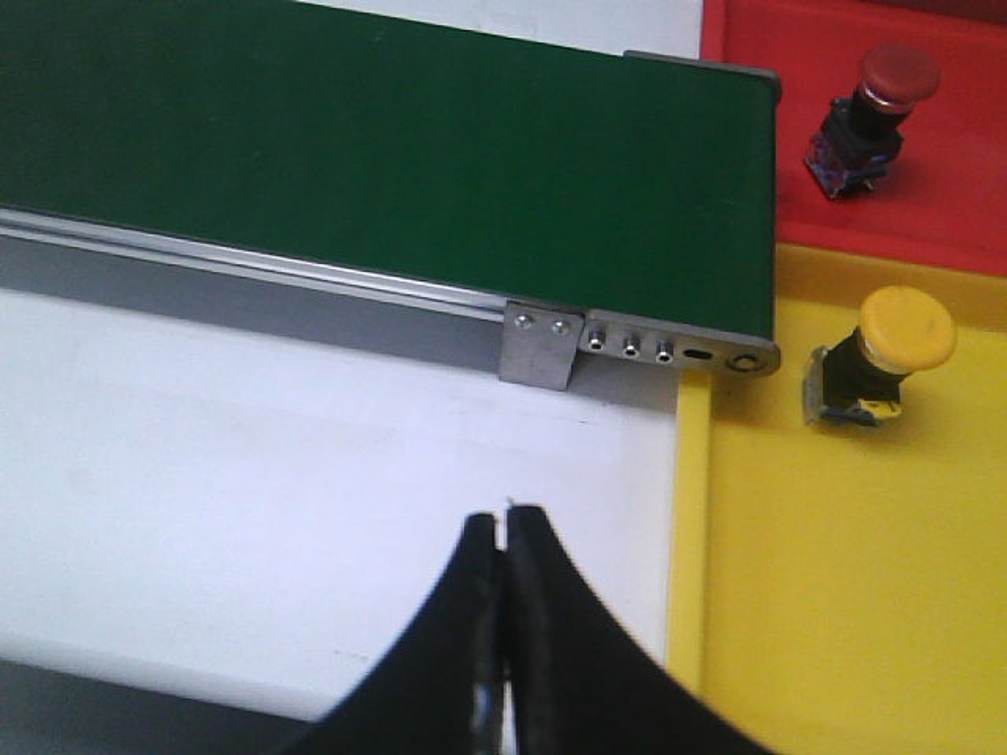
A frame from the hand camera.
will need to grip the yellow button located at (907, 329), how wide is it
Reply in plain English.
I'd put it at 0.037m.

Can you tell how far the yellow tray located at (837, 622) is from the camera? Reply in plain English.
Close to 0.329m.

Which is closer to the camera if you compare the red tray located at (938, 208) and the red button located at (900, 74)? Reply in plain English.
The red button is the nearer one.

